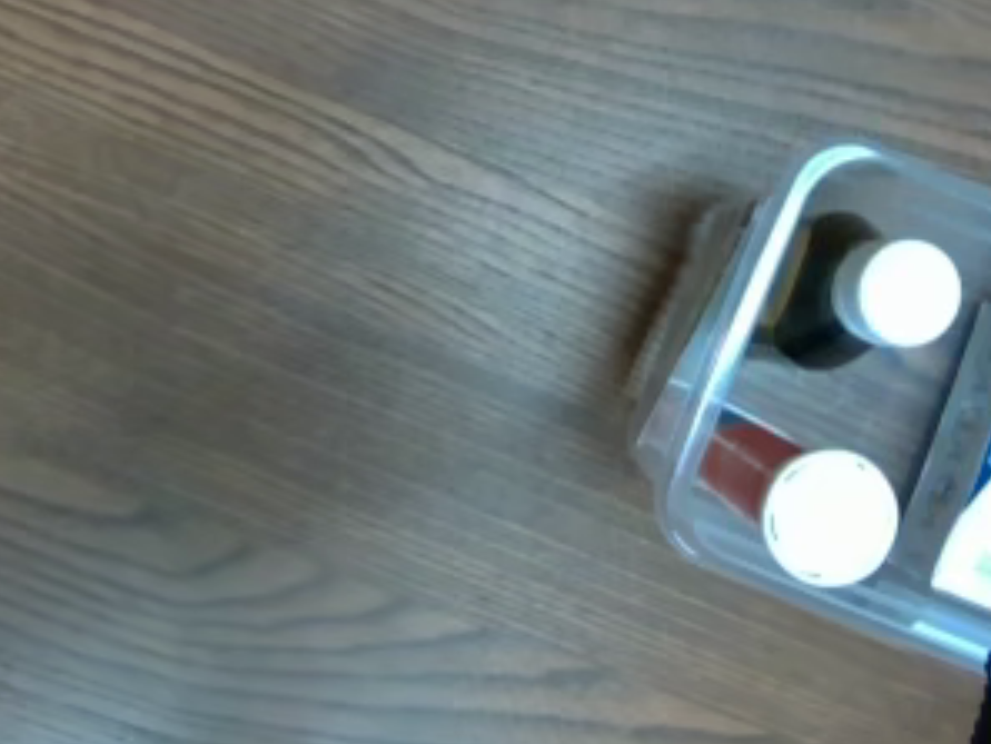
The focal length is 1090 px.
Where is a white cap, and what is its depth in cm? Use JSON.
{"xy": [829, 512], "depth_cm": 27.0}
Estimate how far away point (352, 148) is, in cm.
39.6
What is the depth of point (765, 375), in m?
0.412
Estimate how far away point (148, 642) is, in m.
0.396
